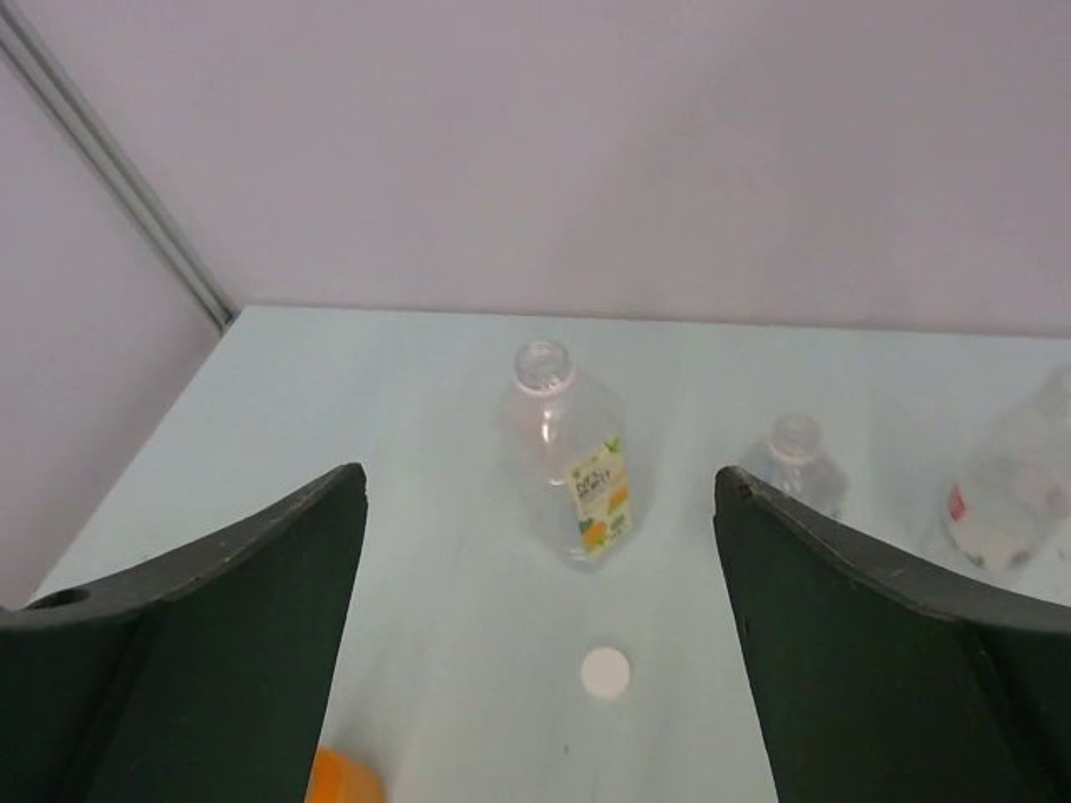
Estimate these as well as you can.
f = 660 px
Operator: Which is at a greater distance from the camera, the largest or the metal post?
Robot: the metal post
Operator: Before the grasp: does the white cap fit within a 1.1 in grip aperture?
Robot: no
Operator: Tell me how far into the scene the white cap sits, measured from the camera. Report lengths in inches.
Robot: 19.9 in
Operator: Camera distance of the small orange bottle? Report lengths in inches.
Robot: 16.9 in
